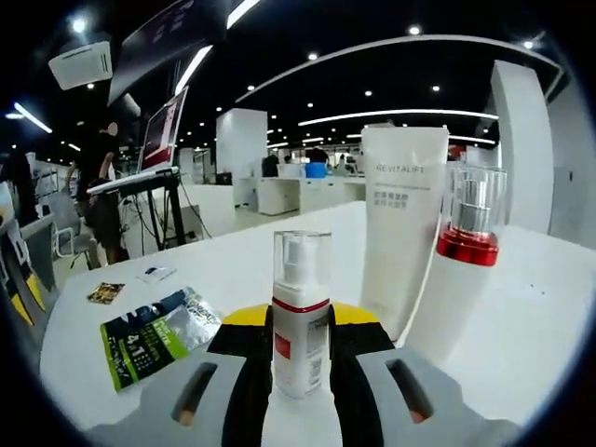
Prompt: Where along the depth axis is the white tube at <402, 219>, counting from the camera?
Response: roughly 105 millimeters

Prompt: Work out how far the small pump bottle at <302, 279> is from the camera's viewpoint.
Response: roughly 95 millimeters

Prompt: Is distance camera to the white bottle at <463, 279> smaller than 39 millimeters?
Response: no

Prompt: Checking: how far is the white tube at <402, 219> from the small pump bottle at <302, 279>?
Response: roughly 67 millimeters

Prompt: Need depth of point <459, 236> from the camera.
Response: roughly 75 millimeters

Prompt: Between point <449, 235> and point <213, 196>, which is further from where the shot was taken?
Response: point <213, 196>

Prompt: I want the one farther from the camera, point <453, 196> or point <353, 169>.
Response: point <353, 169>

